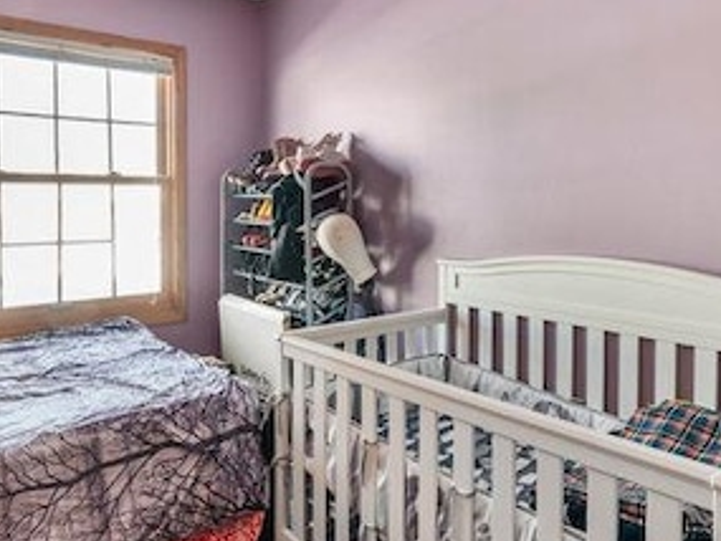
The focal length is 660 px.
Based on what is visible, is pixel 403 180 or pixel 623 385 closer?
pixel 623 385

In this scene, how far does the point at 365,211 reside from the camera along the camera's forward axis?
288 cm

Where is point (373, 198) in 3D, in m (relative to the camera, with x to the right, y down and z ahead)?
(0.07, -0.32, 2.84)

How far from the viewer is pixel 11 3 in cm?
281

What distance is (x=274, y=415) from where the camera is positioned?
7.09 feet

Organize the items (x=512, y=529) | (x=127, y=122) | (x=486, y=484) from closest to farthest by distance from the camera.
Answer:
(x=512, y=529) → (x=486, y=484) → (x=127, y=122)

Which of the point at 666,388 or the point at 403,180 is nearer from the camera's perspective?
the point at 666,388

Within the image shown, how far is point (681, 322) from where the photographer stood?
5.67 ft

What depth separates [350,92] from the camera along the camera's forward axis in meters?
2.89

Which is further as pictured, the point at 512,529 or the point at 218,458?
the point at 218,458

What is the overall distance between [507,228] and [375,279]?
0.75 metres

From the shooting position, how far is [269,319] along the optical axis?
264 cm

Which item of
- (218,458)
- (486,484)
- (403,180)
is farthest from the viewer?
(403,180)

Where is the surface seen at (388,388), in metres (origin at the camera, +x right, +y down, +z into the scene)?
(0.08, 0.28, 1.63)

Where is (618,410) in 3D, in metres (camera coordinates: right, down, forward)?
(0.77, 0.41, 1.92)

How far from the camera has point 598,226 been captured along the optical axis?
1.98 m

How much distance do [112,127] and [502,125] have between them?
6.25 ft

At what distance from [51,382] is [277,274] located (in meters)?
0.92

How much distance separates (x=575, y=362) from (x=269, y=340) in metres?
1.19

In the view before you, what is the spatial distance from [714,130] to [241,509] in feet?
5.71

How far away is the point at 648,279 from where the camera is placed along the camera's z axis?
5.89 ft

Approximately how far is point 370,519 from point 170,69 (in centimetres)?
237

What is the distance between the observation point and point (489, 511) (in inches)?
56.3
